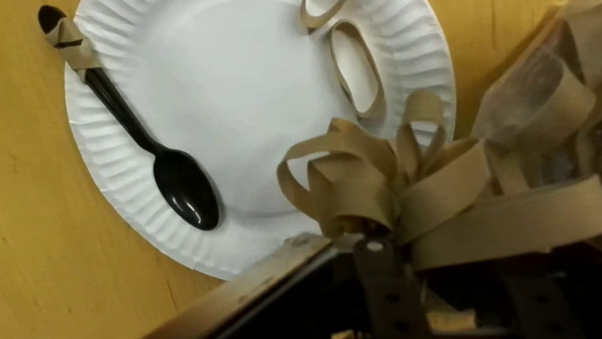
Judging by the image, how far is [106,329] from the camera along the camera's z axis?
36.0 cm

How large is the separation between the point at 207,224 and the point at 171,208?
0.087ft

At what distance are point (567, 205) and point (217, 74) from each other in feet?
0.678

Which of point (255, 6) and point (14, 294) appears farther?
point (14, 294)

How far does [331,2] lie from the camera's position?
24.4cm

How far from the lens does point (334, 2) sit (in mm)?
243

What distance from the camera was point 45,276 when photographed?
0.347 meters

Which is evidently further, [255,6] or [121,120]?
[121,120]

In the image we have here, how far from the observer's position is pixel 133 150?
29.1cm

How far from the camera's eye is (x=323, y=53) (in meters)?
0.257

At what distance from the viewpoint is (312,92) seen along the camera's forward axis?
0.266 meters

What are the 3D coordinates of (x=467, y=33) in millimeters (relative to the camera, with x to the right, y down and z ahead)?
(88, -72, 243)

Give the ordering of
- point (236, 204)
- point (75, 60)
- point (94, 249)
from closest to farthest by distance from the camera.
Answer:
point (75, 60), point (236, 204), point (94, 249)

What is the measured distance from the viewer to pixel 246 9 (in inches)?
9.98

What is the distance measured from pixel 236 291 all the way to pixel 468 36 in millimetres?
197

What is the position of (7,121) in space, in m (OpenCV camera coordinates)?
(-0.187, -0.030, 0.301)

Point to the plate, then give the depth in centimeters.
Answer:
(244,78), 26.8 centimeters

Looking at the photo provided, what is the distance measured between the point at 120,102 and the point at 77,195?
0.272 ft
